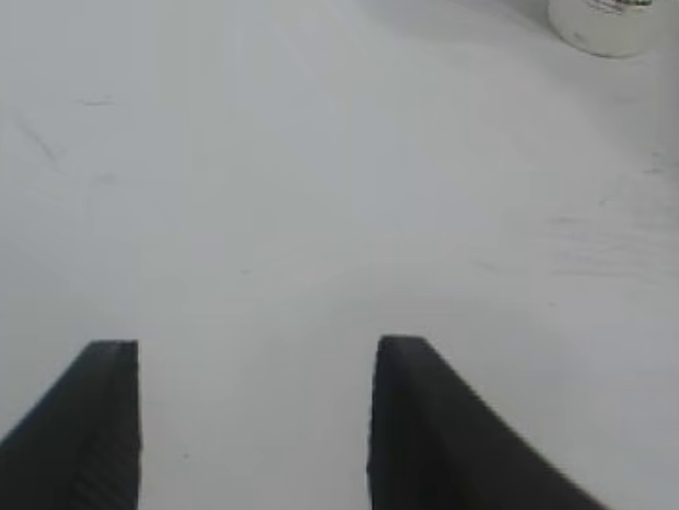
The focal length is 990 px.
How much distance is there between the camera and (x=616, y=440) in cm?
38.9

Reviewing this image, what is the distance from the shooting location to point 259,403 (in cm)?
38.3

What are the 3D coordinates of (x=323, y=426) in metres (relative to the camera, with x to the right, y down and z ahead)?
(-0.007, 0.064, 0.381)

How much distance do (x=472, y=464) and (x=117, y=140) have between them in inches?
14.63

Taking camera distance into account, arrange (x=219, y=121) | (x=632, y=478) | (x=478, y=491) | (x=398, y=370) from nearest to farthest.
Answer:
(x=478, y=491)
(x=398, y=370)
(x=632, y=478)
(x=219, y=121)

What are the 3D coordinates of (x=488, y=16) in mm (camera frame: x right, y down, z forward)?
(74, -120, 496)

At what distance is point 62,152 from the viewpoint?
433 mm

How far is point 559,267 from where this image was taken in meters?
0.425

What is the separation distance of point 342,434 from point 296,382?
26mm

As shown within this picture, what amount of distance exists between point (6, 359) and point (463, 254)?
0.191 meters

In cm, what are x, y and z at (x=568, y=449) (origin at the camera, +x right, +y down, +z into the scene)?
(8.5, 7.2, 38.5)

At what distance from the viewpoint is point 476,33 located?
0.490 meters

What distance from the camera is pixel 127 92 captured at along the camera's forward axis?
0.453 m

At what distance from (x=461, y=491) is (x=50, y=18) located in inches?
17.21

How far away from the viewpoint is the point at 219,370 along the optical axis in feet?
1.274

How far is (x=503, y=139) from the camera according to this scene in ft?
1.500

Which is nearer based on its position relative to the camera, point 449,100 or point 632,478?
point 632,478

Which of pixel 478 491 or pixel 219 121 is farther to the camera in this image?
pixel 219 121

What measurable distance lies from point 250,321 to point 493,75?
0.175 m

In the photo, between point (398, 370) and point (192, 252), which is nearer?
point (398, 370)

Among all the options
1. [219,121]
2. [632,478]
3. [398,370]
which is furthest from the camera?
[219,121]

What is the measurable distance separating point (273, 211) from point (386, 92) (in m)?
0.086

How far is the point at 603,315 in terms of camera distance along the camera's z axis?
41.6 cm
